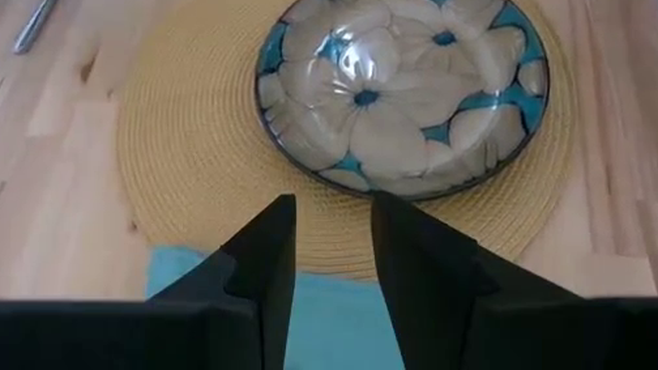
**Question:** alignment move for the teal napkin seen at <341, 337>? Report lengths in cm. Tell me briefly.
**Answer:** The move is 1.7 cm right and 14.1 cm down.

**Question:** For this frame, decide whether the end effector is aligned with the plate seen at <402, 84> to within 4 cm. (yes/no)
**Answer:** no

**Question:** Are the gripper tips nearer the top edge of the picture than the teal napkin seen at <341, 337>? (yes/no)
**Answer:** Yes.

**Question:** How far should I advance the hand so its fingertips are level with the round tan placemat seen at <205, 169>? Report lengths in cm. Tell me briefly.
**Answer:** Around 21.2 cm forward.

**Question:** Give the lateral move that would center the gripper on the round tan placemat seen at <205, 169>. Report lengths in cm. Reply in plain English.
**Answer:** 8.2 cm left to line up with the round tan placemat seen at <205, 169>.

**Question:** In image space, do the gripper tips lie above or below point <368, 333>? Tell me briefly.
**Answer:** The gripper tips appear above point <368, 333> in the picture.

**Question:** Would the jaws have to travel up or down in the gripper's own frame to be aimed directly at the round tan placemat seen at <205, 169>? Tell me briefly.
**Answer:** It's down.

